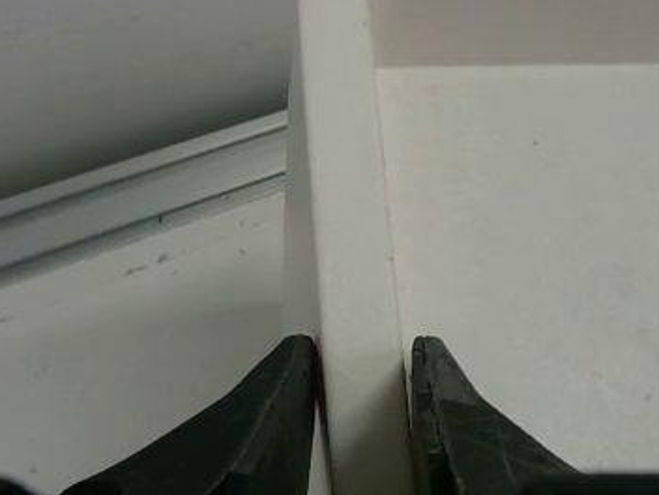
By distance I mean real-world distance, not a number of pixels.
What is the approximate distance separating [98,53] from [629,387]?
31.6 cm

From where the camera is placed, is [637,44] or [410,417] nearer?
[410,417]

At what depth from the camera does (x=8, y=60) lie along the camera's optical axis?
364 mm

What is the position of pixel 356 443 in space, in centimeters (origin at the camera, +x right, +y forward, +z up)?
(0.5, 12.0, -3.2)

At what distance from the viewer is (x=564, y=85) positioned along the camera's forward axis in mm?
180

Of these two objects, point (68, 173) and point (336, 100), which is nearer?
point (336, 100)

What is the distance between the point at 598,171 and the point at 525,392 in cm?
5.8

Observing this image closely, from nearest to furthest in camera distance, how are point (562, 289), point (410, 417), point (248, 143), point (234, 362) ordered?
point (410, 417) < point (562, 289) < point (234, 362) < point (248, 143)

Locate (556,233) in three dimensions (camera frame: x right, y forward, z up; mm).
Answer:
(53, 168, 3)

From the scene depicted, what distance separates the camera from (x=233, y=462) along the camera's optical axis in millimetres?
85

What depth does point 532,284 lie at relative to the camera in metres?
0.16

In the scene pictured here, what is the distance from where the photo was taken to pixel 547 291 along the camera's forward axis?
0.16m

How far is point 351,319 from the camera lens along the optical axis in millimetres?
124

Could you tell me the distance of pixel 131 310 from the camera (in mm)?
396

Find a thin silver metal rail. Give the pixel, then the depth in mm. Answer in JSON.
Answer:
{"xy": [29, 216], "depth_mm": 426}

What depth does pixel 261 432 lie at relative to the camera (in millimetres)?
96

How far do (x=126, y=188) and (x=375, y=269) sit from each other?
1.100ft
